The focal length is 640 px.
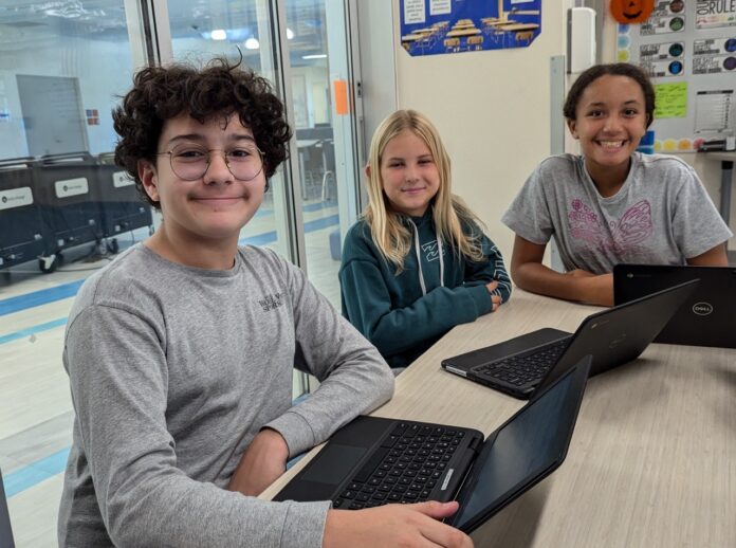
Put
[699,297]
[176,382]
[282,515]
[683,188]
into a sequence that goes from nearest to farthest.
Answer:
[282,515], [176,382], [699,297], [683,188]

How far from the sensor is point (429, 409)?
1.10 meters

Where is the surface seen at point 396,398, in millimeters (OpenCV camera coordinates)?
(51, 227, 1166)

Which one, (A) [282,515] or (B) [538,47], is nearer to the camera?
(A) [282,515]

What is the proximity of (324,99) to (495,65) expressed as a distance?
2.64 ft

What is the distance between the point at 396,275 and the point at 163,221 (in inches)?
30.0

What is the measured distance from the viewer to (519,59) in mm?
2715

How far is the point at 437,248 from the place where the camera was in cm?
177

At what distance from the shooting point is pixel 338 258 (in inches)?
138

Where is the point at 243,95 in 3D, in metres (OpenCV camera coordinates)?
(-0.21, -0.30, 1.06)

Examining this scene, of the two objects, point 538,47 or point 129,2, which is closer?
point 129,2

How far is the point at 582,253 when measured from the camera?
5.97 ft

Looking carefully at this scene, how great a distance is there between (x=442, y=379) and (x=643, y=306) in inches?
15.1

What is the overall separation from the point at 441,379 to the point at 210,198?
0.55m

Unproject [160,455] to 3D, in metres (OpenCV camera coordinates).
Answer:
(-0.26, 0.23, 0.81)

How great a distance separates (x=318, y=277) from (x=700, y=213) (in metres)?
2.06

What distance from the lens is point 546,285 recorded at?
175cm

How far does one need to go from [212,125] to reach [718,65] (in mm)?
4023

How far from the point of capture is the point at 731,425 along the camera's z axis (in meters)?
0.99

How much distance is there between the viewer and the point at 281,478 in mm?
901

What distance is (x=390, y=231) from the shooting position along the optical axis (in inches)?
67.0

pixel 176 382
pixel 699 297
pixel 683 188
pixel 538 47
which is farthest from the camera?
pixel 538 47

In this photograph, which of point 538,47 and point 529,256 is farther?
point 538,47
